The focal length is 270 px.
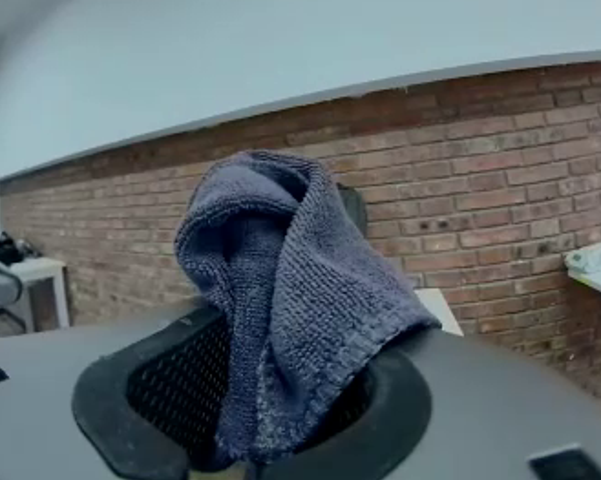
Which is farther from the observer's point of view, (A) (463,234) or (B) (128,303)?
(B) (128,303)

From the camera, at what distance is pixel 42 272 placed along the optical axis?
136.6 cm

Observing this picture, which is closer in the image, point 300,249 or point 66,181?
point 300,249

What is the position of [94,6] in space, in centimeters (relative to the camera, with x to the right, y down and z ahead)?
(-125.4, -135.9, 98.9)

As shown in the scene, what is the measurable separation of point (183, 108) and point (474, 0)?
108.7cm

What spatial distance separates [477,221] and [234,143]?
919mm

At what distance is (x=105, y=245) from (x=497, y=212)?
1.787 meters

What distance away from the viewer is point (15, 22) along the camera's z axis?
1347 mm

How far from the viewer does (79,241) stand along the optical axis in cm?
142.2

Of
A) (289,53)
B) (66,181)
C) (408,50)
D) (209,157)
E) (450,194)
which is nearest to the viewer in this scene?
(408,50)

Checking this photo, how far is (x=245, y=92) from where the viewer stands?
0.836m

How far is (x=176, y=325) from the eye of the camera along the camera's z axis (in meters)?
0.084

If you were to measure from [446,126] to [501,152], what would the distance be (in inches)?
7.86

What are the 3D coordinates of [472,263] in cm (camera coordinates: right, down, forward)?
(55.2, 9.9, 87.0)

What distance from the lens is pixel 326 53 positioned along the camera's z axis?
73.9 centimetres

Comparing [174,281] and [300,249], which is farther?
[174,281]

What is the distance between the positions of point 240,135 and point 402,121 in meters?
0.614

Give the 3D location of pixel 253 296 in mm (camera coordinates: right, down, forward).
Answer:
(-16, 20, 96)

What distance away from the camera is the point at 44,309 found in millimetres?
1620

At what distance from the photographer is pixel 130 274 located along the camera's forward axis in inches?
51.17

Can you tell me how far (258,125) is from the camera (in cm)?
99.5

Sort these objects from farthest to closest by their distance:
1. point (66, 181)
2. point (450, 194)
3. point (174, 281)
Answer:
point (66, 181) > point (174, 281) > point (450, 194)

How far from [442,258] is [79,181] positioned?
6.296 ft
